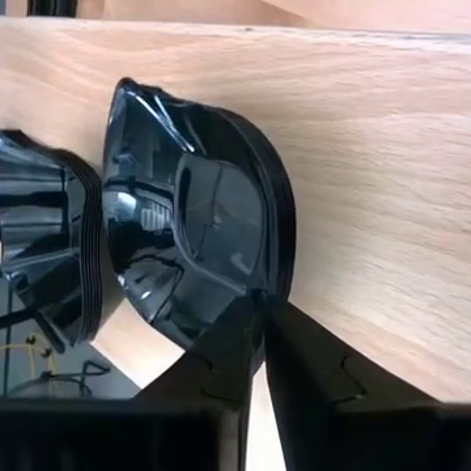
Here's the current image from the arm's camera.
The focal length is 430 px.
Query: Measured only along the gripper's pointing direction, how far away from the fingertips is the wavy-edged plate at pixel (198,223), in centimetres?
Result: ~3.6 cm
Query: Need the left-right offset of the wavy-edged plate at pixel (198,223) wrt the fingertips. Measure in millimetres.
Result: 18 mm to the left
